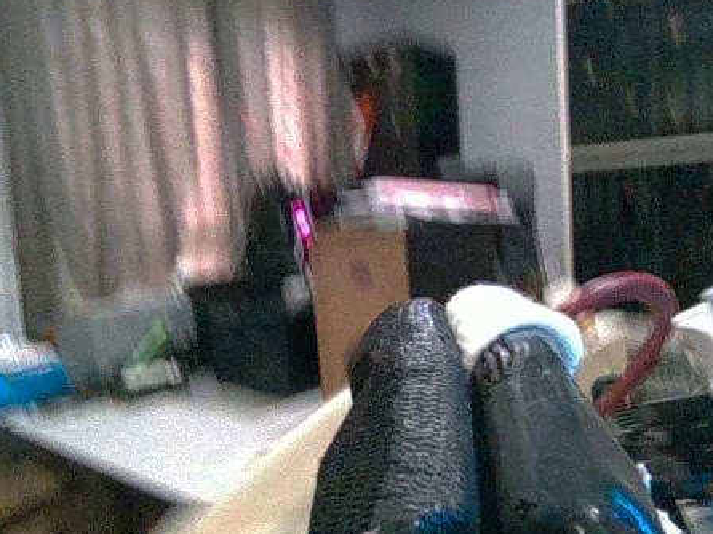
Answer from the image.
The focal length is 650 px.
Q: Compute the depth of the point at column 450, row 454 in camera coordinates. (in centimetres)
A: Depth: 6.1 centimetres.
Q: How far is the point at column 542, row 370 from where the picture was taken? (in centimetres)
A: It's roughly 7.3 centimetres from the lens.
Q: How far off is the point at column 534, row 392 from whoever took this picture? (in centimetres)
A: It's roughly 7.0 centimetres from the lens.
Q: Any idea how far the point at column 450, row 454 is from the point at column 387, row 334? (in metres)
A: Approximately 0.022 metres.
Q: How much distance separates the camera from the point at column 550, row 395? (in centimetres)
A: Somewhere near 6.9 centimetres.
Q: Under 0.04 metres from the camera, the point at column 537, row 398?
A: No
